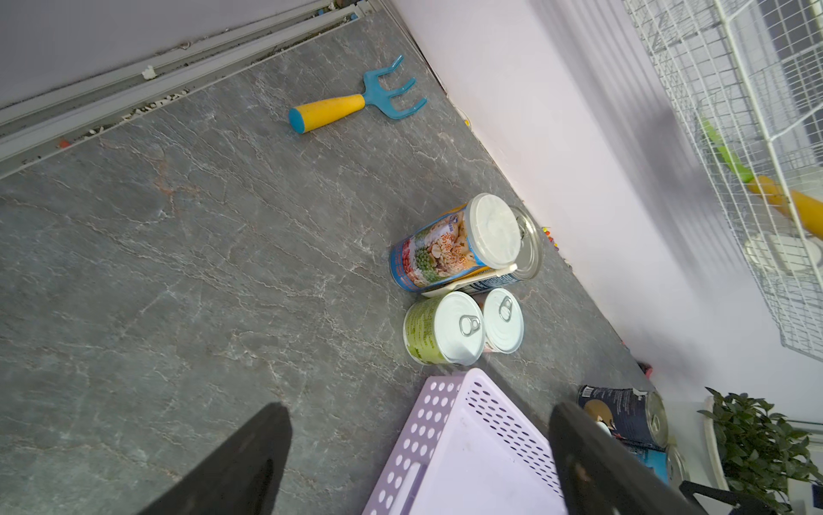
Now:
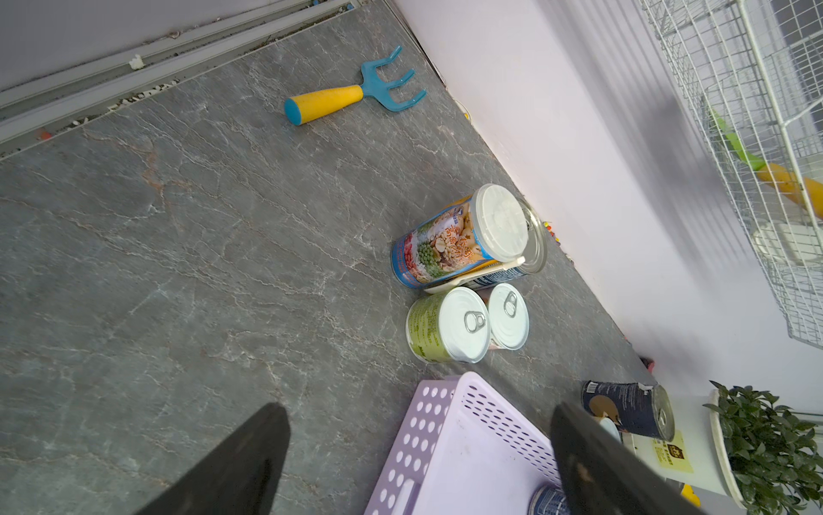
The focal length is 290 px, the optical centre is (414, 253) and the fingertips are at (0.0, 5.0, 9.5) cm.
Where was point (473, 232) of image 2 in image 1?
[467, 240]
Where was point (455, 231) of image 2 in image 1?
[451, 239]
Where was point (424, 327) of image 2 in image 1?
[420, 329]
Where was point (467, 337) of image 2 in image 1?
[462, 340]
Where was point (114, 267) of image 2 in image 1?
[126, 269]
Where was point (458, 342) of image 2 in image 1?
[453, 345]
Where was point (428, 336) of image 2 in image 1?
[423, 339]
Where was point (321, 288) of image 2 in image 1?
[321, 290]
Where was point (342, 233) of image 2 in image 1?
[342, 238]
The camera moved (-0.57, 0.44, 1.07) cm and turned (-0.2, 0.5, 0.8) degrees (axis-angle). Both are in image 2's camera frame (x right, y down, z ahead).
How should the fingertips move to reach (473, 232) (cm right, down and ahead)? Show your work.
In image 1: (467, 240)
Lens distortion: small
With the camera's turn undone = (467, 240) rotated by (0.2, -0.5, -0.8) degrees = (464, 238)
Disparity in x = 464 - 473 = -9 px, too small to triangulate
Depth ≈ 24.4 cm
Right of the camera = (x - centre x) * depth / focal length = (473 - 414) * 24.4 / 290 = 5.0 cm
Down from the camera = (y - centre y) * depth / focal length = (232 - 253) * 24.4 / 290 = -1.8 cm
From the fingertips = (right, down, depth) - fingertips = (5.0, -1.8, 24.4) - (0.0, 5.0, 9.5) = (5.0, -6.8, 14.9) cm
Is that point where the fingertips would close? no
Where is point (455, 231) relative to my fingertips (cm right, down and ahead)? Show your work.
In image 1: (451, 239)
Lens distortion: small
With the camera's turn undone = (451, 239) rotated by (0.2, -0.5, -0.8) degrees = (448, 238)
Disparity in x = 448 - 455 = -7 px, too small to triangulate
Depth ≈ 26.0 cm
Right of the camera ≈ 3.7 cm
Down from the camera ≈ -1.8 cm
From the fingertips = (right, down, depth) - fingertips = (3.7, -1.8, 26.0) - (0.0, 5.0, 9.5) = (3.7, -6.8, 16.5) cm
Is that point where the fingertips would close? no
